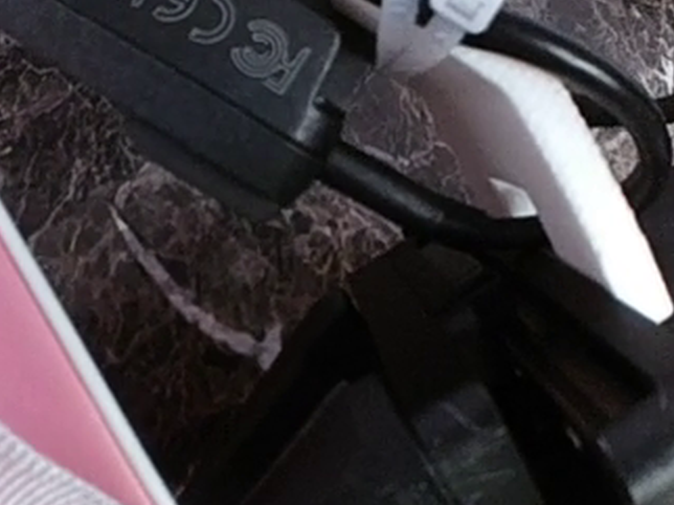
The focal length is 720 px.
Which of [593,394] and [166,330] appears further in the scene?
[166,330]

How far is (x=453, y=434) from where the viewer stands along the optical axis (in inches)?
2.88

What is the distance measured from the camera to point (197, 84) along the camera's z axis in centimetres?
7.6

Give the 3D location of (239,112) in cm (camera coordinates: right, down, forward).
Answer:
(-1.0, -1.5, 7.7)

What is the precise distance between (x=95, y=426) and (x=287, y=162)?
0.143ft

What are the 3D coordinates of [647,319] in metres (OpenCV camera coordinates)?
(0.032, 0.006, 0.070)

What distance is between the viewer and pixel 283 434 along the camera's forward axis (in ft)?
0.363

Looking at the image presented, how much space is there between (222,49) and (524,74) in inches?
1.26

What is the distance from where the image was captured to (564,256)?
0.088 meters

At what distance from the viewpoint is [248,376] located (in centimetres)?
15.8

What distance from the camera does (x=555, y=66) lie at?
72mm

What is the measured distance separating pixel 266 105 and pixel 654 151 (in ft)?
0.155

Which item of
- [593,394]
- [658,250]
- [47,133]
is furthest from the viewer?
[47,133]

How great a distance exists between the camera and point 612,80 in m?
0.073

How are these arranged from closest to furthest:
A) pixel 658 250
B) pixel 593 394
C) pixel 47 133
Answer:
pixel 593 394 < pixel 658 250 < pixel 47 133

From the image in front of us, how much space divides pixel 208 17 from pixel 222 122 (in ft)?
0.038

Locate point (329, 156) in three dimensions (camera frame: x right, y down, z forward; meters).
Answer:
(-0.001, -0.012, 0.089)

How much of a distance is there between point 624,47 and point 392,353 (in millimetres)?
233

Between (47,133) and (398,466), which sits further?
(47,133)

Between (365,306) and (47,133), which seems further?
(47,133)

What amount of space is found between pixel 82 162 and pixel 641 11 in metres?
0.250

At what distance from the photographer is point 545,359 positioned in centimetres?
8.0

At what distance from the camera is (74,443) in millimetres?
89
